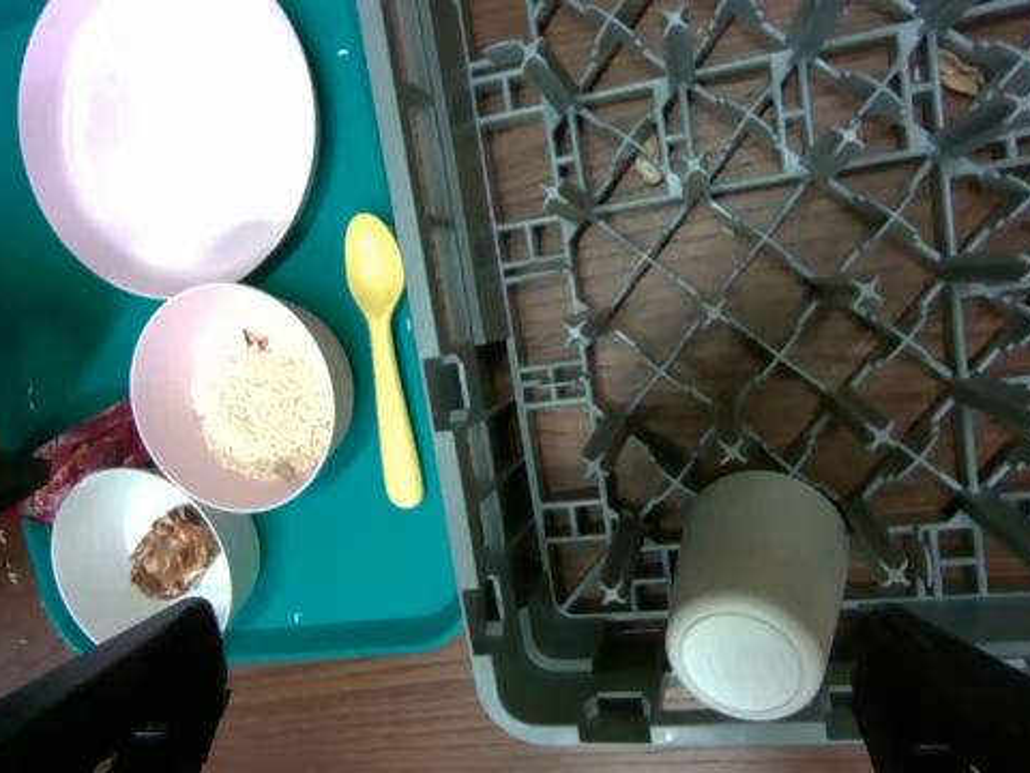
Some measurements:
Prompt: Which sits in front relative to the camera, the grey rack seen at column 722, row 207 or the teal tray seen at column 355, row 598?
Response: the grey rack

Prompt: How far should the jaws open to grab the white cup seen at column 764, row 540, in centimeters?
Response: 6.1 cm

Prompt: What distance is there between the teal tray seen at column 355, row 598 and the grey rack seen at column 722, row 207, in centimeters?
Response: 29.9 cm

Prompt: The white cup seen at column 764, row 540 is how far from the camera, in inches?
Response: 10.8 in

